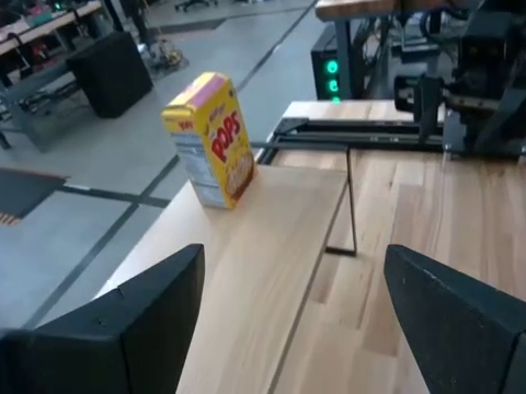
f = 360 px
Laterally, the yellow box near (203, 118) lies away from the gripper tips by 7.0 cm left.
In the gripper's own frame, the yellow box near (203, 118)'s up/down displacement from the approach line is 1.4 cm up.
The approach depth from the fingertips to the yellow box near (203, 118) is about 23.8 cm.
